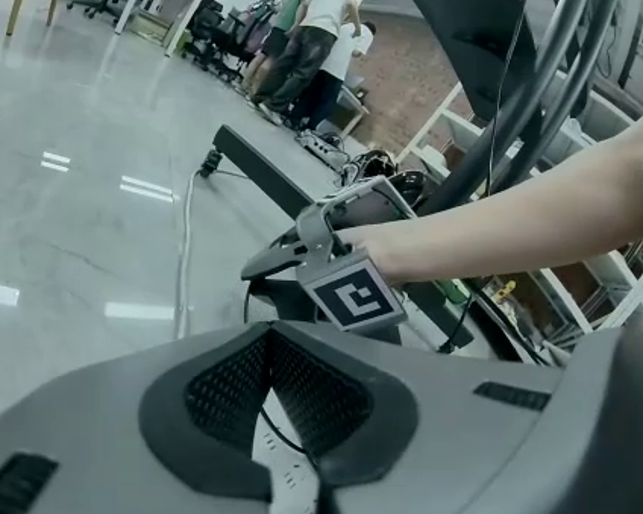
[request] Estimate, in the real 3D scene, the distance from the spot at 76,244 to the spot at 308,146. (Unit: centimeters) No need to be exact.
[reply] About 155 centimeters, straight-line.
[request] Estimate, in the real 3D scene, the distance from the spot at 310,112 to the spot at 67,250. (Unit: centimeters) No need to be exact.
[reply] About 212 centimeters, straight-line.
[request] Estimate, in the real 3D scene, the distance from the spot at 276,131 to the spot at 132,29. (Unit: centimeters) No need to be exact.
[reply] About 183 centimeters, straight-line.
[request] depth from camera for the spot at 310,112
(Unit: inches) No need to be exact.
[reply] I'd say 71 inches.
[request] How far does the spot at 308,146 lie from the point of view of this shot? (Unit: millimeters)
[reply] I'd say 1482 millimeters.
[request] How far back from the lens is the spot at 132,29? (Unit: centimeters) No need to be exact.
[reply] 96 centimeters, roughly.
